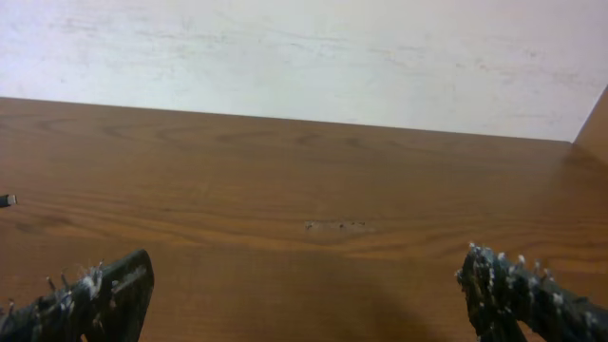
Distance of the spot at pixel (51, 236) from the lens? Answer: About 31 cm from the camera.
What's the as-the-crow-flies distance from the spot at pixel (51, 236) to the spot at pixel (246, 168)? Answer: I get 23 cm.
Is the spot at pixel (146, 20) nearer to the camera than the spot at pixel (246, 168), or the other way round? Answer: That's the spot at pixel (246, 168).
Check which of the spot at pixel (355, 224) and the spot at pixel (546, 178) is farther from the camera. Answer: The spot at pixel (546, 178) is further away.
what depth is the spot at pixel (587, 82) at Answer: About 51 cm.
